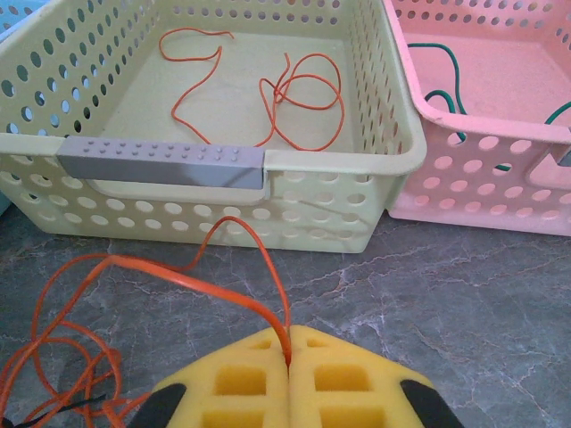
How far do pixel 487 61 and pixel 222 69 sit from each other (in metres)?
0.26

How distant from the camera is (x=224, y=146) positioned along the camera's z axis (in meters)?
0.14

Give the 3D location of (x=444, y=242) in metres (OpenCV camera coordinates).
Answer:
(0.095, 0.019, 0.213)

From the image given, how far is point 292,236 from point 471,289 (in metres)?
0.10

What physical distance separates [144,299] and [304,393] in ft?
0.49

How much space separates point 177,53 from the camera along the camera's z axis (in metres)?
0.34

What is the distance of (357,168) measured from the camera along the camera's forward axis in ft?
0.43

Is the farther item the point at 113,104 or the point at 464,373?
the point at 113,104

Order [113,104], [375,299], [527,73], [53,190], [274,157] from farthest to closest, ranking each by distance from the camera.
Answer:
1. [527,73]
2. [113,104]
3. [375,299]
4. [53,190]
5. [274,157]

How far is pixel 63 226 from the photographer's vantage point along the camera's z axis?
0.637 ft

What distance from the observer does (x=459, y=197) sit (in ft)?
0.62

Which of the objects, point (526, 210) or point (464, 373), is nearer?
point (464, 373)

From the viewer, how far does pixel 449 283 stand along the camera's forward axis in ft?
0.64

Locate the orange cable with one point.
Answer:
(259, 259)

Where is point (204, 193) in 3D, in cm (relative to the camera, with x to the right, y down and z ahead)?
(-3.8, -0.8, 15.9)

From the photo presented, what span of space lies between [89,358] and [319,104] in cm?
23.7

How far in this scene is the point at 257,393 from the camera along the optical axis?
0.07m

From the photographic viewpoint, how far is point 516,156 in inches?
6.22
